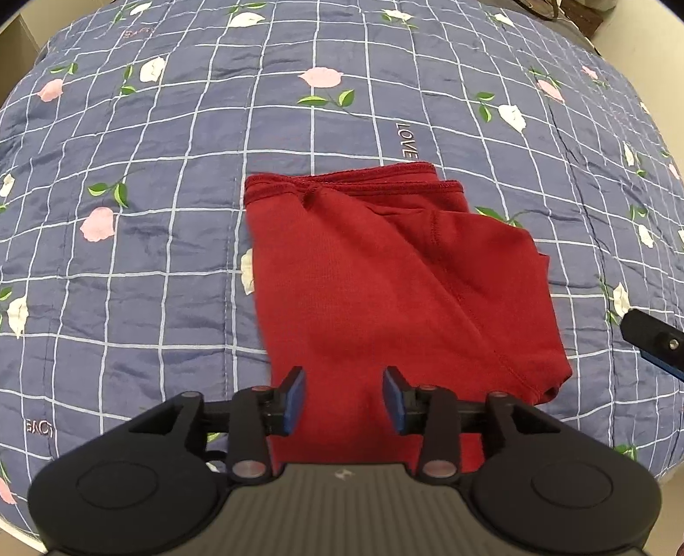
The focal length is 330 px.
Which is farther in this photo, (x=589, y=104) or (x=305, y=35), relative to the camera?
(x=589, y=104)

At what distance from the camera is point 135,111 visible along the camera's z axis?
306 mm

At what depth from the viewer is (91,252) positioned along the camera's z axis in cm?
25.8

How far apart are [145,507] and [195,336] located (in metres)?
0.225

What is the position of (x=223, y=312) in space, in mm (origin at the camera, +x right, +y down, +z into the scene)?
(-99, 28, 255)

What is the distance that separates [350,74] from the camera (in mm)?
341

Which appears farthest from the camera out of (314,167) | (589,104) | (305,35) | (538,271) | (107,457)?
(589,104)

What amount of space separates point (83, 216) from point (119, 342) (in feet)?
0.506

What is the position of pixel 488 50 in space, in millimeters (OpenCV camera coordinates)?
(236, -378, 391)

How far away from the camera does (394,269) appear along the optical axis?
0.793 ft

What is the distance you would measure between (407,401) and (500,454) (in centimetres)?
4.5

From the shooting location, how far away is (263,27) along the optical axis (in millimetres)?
356

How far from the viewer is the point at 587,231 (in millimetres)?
321

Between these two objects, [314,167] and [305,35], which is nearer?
[314,167]

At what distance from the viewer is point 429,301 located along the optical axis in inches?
9.29

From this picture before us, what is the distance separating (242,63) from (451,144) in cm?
28.0

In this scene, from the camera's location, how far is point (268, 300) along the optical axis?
234mm

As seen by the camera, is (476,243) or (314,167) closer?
(476,243)

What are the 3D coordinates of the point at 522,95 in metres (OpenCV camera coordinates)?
(0.266, -0.277, 0.369)

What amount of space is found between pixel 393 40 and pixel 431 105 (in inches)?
5.43

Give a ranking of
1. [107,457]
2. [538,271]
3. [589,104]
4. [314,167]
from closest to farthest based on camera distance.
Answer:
[107,457]
[538,271]
[314,167]
[589,104]

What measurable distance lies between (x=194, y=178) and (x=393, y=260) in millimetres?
211

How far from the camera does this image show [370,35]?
36.6 cm
